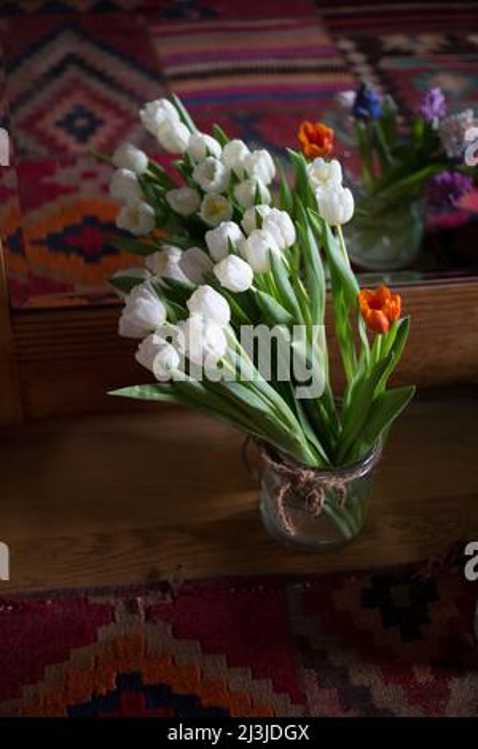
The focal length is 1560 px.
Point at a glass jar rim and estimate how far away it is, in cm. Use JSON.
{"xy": [338, 469], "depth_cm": 147.8}
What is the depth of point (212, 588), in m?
1.538
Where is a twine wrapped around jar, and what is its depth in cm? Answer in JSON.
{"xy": [309, 483], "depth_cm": 149.1}
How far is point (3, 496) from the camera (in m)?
1.612
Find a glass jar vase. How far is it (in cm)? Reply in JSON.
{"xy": [316, 501], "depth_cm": 149.8}
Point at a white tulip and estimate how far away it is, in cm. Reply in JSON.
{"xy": [142, 311], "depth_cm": 132.6}
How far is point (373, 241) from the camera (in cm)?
166.9
